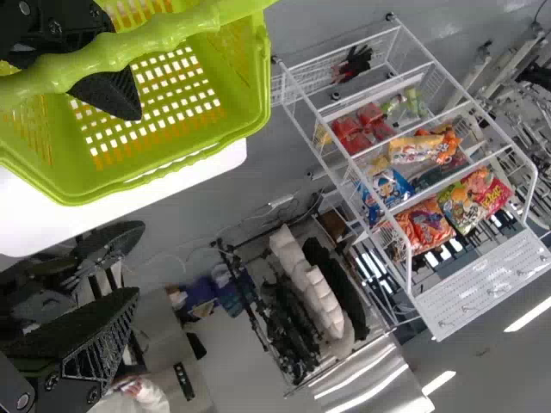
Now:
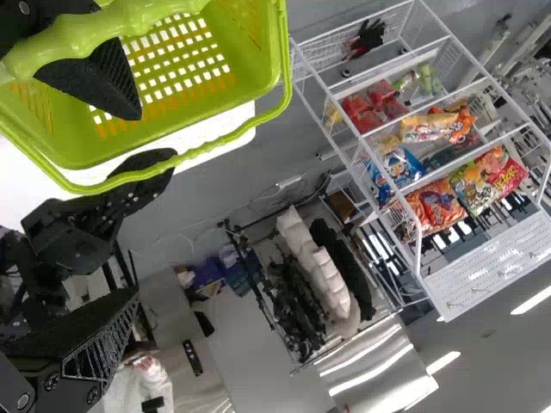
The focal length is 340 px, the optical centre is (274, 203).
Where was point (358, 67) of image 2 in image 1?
[347, 90]
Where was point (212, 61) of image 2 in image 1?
[203, 96]
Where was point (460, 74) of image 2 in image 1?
[445, 97]
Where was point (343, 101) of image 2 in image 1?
[333, 123]
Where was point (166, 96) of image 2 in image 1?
[159, 129]
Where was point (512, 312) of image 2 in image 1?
[506, 330]
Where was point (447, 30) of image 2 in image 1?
[430, 56]
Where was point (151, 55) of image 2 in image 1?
[146, 90]
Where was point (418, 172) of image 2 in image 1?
[407, 192]
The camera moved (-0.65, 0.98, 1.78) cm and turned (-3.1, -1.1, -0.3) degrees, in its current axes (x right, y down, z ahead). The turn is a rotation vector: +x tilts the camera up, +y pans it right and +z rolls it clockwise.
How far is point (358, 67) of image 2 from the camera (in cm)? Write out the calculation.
In image 1: (347, 90)
Lens distortion: small
Corrected for the turn = (347, 90) rotated by (3.1, 1.1, 0.3) degrees = (356, 69)
Disparity in x = 356 − 358 = -2 px, too small to triangulate
Estimated depth ≈ 210.0 cm
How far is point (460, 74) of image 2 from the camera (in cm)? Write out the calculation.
In image 1: (445, 97)
Lens distortion: small
Corrected for the turn = (445, 97) rotated by (3.1, 1.1, 0.3) degrees = (457, 76)
Disparity in x = 457 − 460 = -3 px, too small to triangulate
Estimated depth ≈ 298.4 cm
